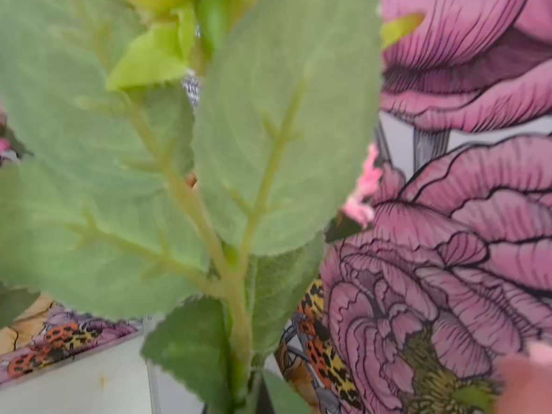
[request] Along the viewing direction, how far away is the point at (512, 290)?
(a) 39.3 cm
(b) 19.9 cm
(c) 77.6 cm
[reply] b
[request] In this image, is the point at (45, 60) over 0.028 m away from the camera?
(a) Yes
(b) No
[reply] a
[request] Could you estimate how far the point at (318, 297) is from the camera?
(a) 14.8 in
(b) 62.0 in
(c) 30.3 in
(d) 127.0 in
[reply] a
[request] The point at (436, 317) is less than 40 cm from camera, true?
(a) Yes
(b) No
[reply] a
